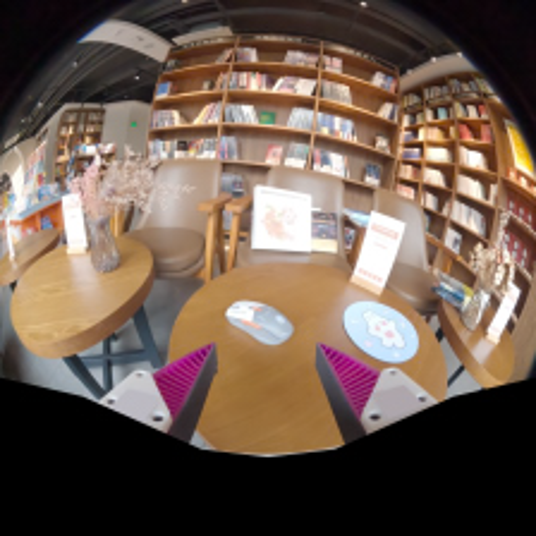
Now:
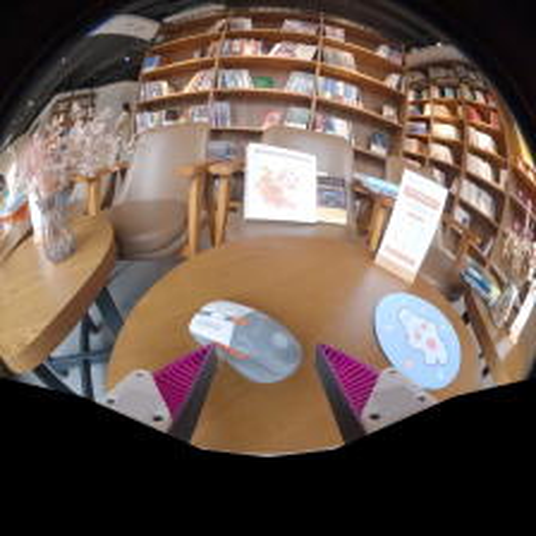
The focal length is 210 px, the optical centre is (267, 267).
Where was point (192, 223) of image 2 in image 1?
[209, 251]
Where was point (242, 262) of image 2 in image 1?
[255, 279]
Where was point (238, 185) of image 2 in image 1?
[244, 216]
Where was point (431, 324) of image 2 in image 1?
[391, 321]
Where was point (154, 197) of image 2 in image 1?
[172, 225]
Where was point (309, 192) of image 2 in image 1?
[305, 226]
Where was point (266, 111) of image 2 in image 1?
[269, 146]
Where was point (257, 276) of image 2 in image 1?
[265, 288]
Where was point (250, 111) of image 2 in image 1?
[254, 145]
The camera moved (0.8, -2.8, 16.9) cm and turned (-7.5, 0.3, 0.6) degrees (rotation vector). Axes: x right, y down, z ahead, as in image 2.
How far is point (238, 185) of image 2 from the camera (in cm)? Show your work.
Match in image 1: (244, 216)
Lens distortion: small
Without the rotation = (244, 216) rotated by (7.5, -0.3, -0.6) degrees = (241, 186)
Disparity in x = 241 − 238 = 3 px, too small to triangulate
Estimated depth ≈ 182.2 cm
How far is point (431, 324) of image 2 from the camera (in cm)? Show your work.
Match in image 1: (391, 321)
Lens distortion: too large to triangulate
Estimated depth ≈ 27.3 cm
